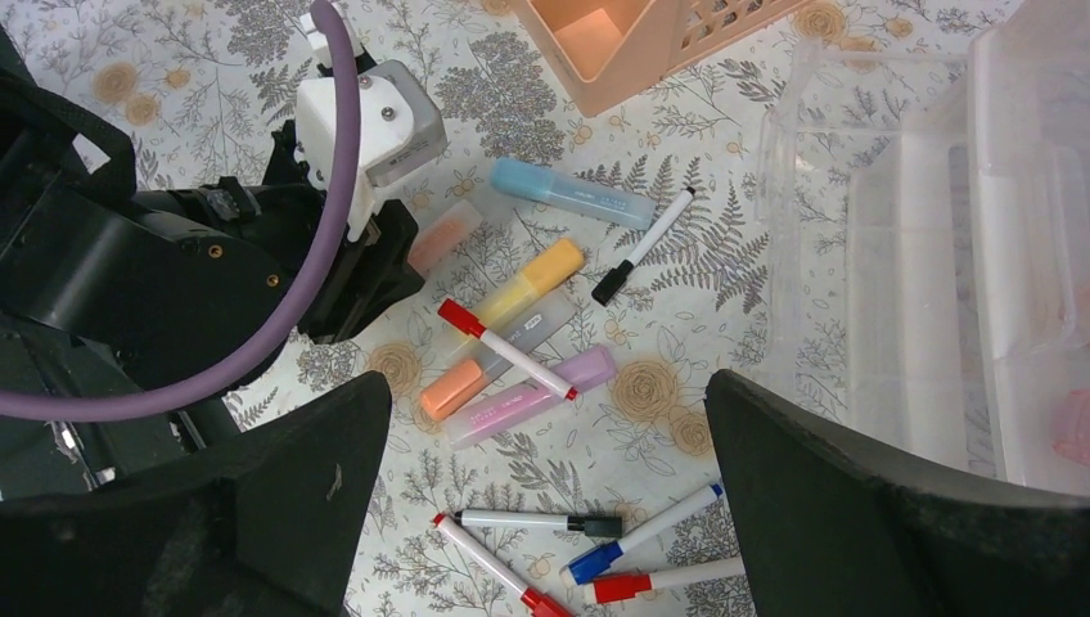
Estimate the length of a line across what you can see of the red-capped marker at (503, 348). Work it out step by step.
Real size ≈ 10.5 cm
Edges: (441, 304), (573, 398)
Apparent size = √((573 - 441)² + (398 - 304)²) = 162 px
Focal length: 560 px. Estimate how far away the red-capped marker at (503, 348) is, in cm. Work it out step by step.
Distance = focal length × real size / apparent size = 560 × 10.5 / 162 = 36.3 cm
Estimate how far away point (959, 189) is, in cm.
29.8
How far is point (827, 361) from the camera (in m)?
0.360
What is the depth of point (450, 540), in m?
0.352
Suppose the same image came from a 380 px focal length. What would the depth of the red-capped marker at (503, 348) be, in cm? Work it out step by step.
Distance = focal length × real size / apparent size = 380 × 10.5 / 162 = 24.6 cm
